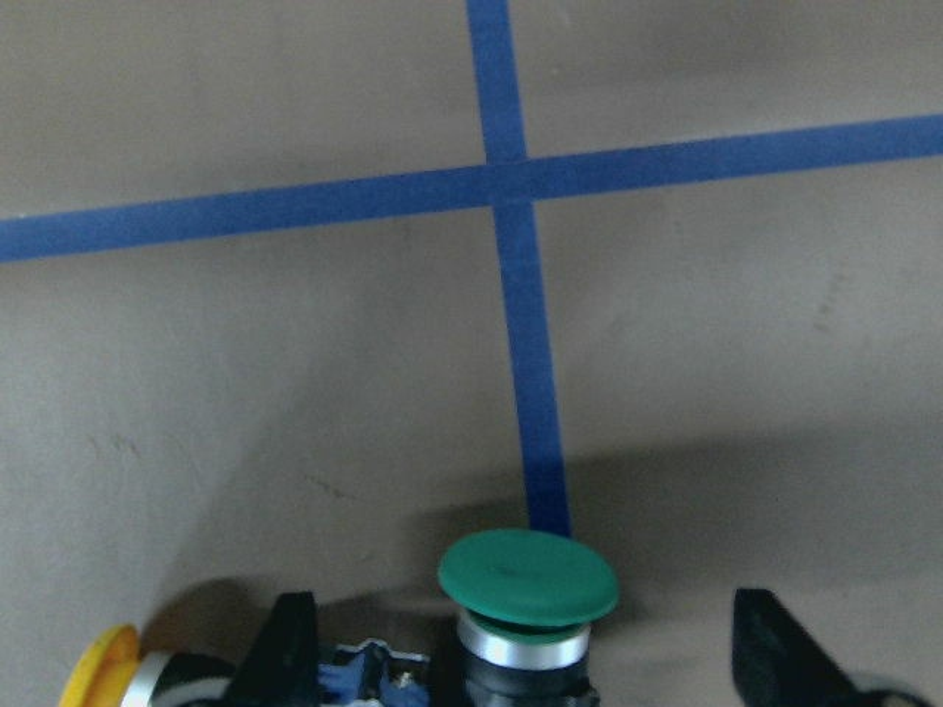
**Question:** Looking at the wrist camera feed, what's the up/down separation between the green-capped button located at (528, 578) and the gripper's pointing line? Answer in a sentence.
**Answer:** To bring the jaws onto the green-capped button located at (528, 578) vertically in the wrist view, the gripper should travel 14 millimetres up.

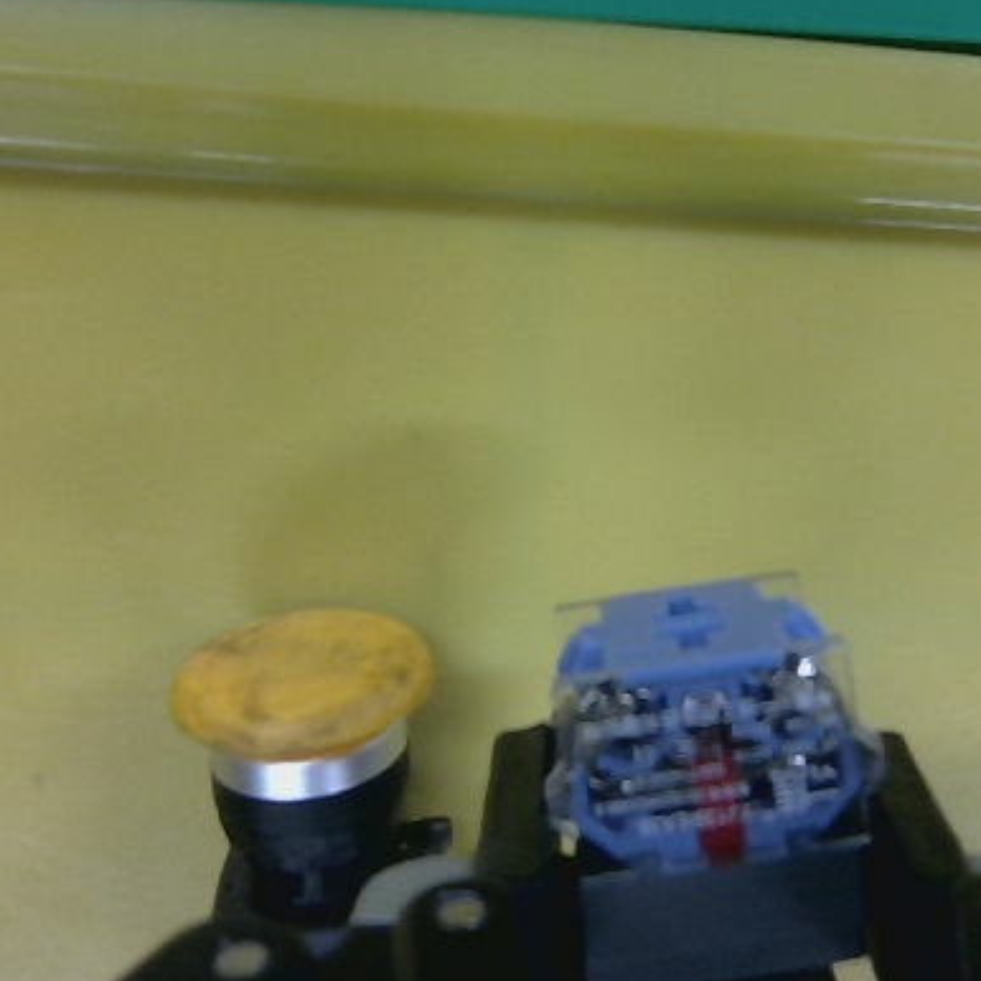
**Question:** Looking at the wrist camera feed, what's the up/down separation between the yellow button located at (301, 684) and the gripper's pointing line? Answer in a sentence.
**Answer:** To bring the jaws onto the yellow button located at (301, 684) vertically in the wrist view, the gripper should travel 10 millimetres up.

